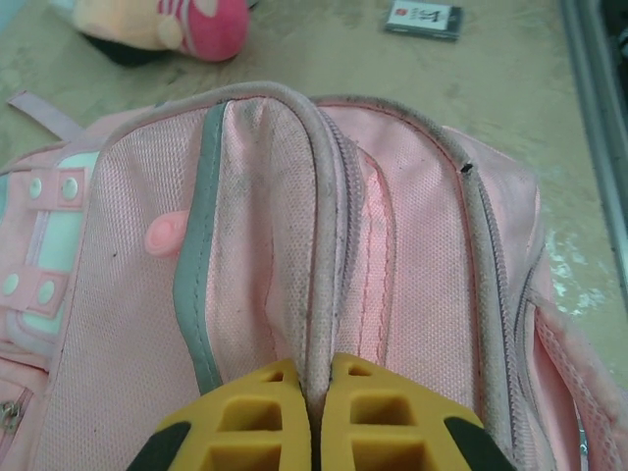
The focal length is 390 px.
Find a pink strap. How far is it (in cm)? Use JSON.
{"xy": [29, 103], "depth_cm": 44.3}
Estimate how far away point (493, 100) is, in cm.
39.3
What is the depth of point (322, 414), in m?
0.065
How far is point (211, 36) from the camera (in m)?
0.401
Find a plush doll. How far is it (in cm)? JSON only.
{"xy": [133, 31], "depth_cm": 38.0}
